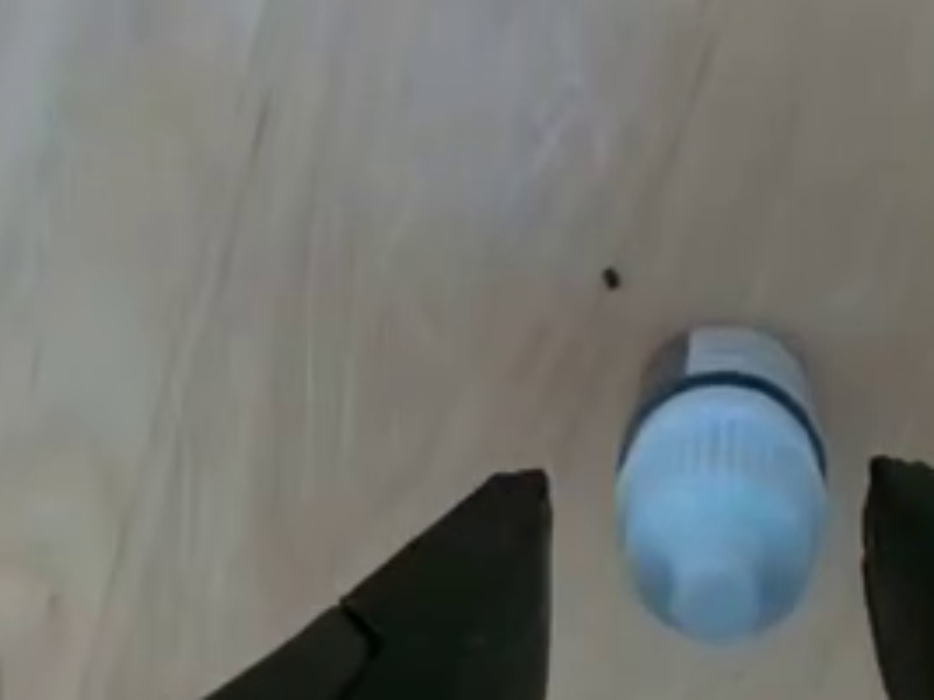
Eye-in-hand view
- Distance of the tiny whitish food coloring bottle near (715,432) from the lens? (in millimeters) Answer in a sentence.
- Seen from the camera, the tiny whitish food coloring bottle near (715,432) lies at a depth of 99 millimeters.
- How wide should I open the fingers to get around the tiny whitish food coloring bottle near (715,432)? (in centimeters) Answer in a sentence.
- The width of the tiny whitish food coloring bottle near (715,432) is 1.8 centimeters.
